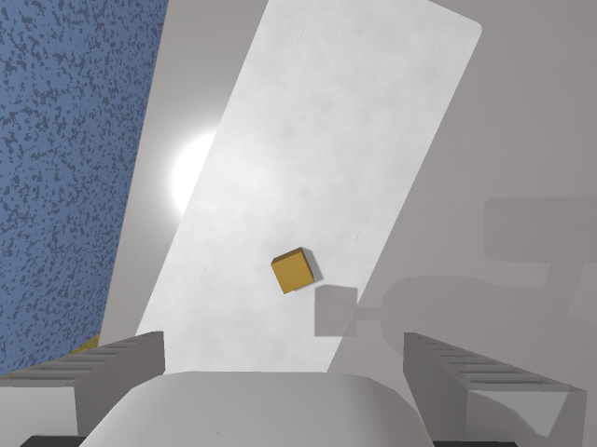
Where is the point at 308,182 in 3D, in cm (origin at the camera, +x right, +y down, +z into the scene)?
(1.1, -4.8, 38.0)

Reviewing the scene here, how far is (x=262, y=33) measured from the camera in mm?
367

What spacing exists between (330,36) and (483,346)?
16.00 inches

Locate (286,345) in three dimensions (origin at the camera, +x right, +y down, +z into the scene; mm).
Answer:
(-14, 148, 396)

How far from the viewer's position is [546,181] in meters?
0.377

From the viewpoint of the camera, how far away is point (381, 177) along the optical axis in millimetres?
378

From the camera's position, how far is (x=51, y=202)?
26.57 inches

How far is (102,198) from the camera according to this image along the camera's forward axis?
84.2 cm

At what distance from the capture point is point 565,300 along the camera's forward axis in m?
0.388

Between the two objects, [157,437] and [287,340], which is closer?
[157,437]

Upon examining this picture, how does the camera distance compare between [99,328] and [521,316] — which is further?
[99,328]

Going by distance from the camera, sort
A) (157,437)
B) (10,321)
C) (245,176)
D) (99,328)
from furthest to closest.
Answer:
(99,328), (10,321), (245,176), (157,437)

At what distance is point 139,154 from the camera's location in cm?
38.0

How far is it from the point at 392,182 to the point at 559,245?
0.210m

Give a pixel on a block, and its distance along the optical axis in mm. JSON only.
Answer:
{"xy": [292, 270], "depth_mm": 352}

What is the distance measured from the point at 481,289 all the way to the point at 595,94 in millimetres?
254

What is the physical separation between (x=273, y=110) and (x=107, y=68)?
0.591m

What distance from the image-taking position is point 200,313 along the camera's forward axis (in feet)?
1.294
